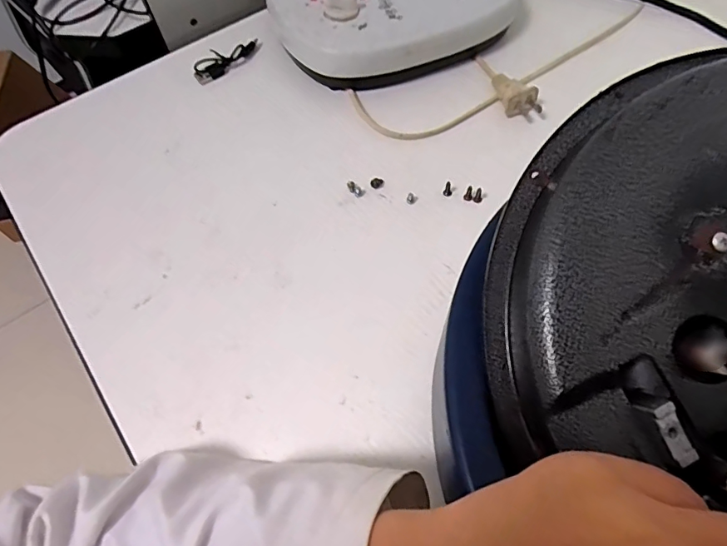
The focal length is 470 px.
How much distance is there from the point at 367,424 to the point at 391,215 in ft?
0.502

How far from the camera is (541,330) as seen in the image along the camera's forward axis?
0.596ft

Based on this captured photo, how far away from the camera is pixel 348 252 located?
1.122 ft

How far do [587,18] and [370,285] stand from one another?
0.361 m

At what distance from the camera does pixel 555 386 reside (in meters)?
0.176

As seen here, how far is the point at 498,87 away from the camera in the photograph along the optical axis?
1.313ft

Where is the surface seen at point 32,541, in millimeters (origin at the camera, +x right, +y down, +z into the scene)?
(-141, 114, 201)

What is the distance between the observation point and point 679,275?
0.179 metres

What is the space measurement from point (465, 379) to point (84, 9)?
1.848 feet

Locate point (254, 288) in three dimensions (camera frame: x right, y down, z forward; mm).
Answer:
(-75, 11, 325)

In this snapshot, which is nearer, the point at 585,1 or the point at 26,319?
the point at 585,1

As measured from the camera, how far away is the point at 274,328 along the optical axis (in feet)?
1.019

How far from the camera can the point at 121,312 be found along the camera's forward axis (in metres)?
0.317

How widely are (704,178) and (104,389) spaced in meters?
0.334

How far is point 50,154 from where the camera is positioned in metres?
0.414

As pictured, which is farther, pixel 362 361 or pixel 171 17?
pixel 171 17

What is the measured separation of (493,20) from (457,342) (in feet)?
1.098

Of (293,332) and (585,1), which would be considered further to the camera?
(585,1)

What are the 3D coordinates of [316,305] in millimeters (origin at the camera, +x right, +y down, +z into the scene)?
(-32, 22, 318)

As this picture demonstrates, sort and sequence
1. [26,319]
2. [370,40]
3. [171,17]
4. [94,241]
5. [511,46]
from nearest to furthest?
1. [370,40]
2. [511,46]
3. [171,17]
4. [94,241]
5. [26,319]

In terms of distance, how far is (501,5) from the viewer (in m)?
0.417

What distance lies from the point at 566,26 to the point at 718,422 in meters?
0.418

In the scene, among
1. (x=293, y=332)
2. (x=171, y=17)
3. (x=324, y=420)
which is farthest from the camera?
(x=171, y=17)
